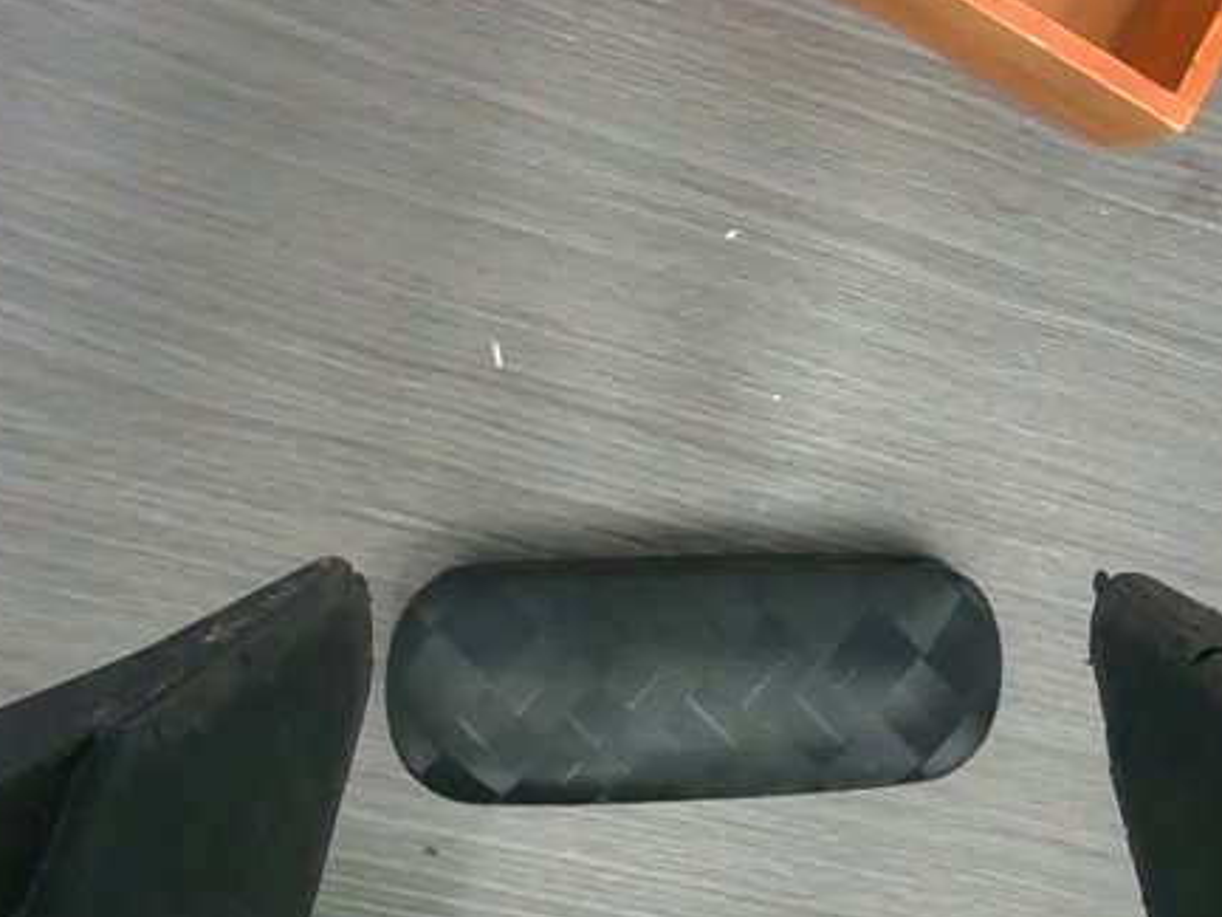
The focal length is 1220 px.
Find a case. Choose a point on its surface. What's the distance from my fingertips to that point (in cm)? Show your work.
Where the fingertips would meet: at (727, 594), depth ≈ 14.9 cm
Case: at (692, 678), depth ≈ 30.4 cm
Ahead = object depth − fingertip depth = 30.4 − 14.9 = 15.5 cm
Right of the fingertips ≈ -1.1 cm
Down from the fingertips ≈ 4.0 cm
Straight-line distance = √(ahead² + right² + down²) = √(15.5² + (-1.1)² + 4.0²) = 16.0 cm
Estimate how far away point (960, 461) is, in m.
0.35
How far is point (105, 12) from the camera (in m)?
0.30
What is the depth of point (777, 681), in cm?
30.7
